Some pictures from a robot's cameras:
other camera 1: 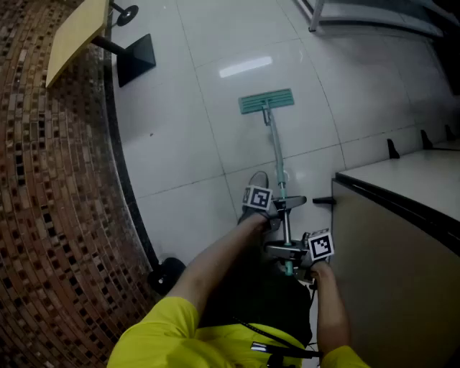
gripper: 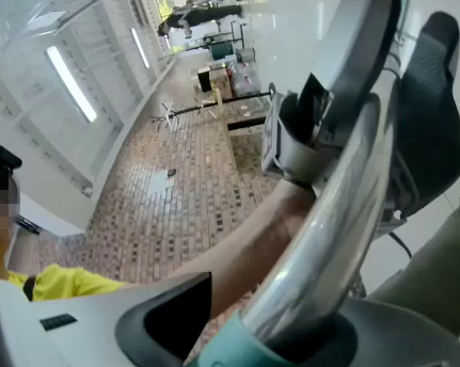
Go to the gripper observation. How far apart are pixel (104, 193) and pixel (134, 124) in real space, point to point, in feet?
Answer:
5.6 feet
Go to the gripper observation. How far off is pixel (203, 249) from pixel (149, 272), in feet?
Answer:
1.6 feet
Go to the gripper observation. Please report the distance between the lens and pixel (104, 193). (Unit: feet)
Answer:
6.1 feet
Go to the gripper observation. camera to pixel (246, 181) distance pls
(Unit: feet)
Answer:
5.2 feet
